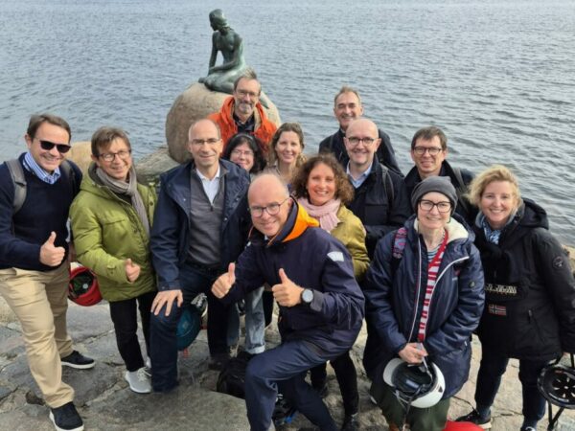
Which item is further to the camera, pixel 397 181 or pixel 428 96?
pixel 428 96

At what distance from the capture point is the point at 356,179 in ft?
15.5

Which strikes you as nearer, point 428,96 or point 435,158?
point 435,158

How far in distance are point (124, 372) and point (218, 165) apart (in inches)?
87.6

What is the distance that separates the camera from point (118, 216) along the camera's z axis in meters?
4.15

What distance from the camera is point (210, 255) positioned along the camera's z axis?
4.44 m

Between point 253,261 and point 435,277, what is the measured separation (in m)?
1.34

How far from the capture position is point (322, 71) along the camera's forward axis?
2622cm

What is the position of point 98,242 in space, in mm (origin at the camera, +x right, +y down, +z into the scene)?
(-1522, 220, 4117)

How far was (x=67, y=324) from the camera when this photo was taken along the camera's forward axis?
5980 mm

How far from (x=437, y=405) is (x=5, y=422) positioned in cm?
343

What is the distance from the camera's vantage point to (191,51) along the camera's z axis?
103ft

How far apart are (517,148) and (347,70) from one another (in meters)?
12.4

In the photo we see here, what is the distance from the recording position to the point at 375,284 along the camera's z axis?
3.94m

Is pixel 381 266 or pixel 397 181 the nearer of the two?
pixel 381 266

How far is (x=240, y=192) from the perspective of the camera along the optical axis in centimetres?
445

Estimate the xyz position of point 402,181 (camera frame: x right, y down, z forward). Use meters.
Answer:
(1.07, -0.32, 4.75)

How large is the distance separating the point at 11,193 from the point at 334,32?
40342 millimetres

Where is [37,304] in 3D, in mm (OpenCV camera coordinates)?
(-2020, 717, 4145)

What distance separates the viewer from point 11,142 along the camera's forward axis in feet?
59.4

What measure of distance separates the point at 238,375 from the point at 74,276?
5.69 ft

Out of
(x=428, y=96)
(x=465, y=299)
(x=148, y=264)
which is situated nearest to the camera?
(x=465, y=299)

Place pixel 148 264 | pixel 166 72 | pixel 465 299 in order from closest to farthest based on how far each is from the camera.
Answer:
1. pixel 465 299
2. pixel 148 264
3. pixel 166 72
